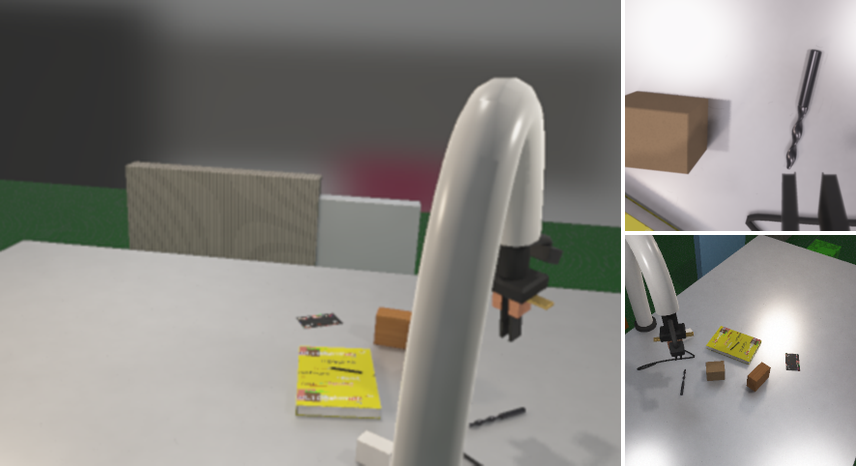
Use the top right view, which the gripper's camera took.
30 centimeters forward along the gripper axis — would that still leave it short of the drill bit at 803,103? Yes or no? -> No
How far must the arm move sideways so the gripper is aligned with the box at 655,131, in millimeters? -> Maybe 104 millimeters to the left.
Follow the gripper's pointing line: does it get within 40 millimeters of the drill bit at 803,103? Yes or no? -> Yes
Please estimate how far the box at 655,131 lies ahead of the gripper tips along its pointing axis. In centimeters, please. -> Close to 8.9 centimeters.
